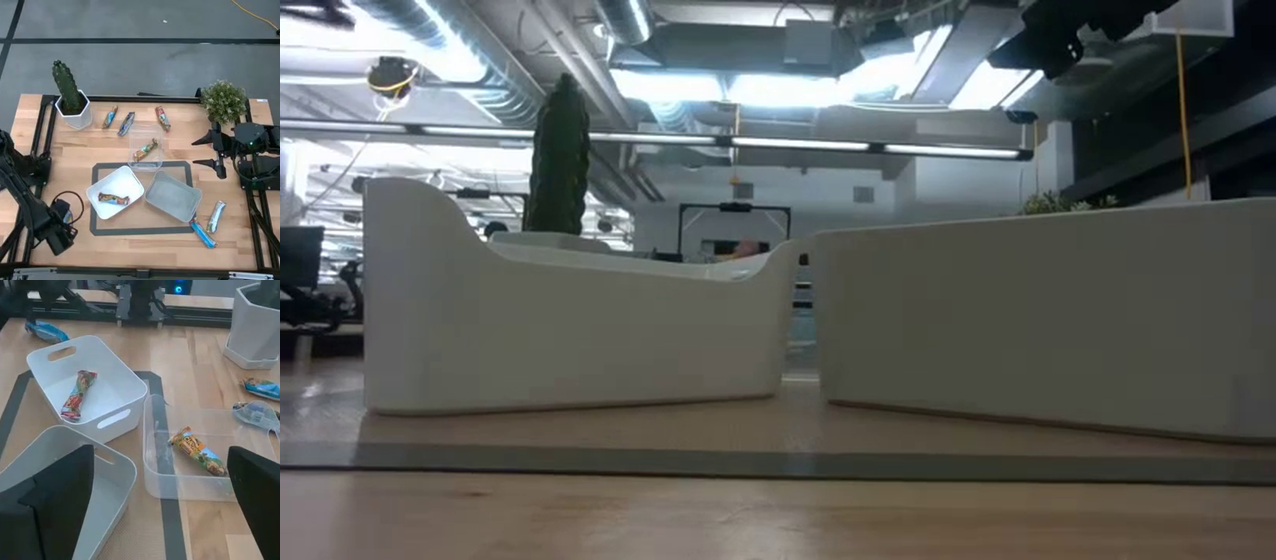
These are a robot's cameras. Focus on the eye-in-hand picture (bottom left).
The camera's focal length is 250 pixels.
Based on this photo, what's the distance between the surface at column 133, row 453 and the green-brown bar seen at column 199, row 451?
roughly 4.2 inches
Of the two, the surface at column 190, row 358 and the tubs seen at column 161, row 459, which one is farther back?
the surface at column 190, row 358
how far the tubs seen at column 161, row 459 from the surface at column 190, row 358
roughly 11.2 inches
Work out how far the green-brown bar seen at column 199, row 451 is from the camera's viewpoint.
roughly 15.7 inches
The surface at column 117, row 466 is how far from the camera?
roughly 13.1 inches
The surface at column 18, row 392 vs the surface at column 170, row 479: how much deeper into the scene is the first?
roughly 7.0 inches
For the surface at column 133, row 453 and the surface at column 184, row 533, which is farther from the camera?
the surface at column 133, row 453
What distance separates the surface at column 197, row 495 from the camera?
roughly 13.7 inches
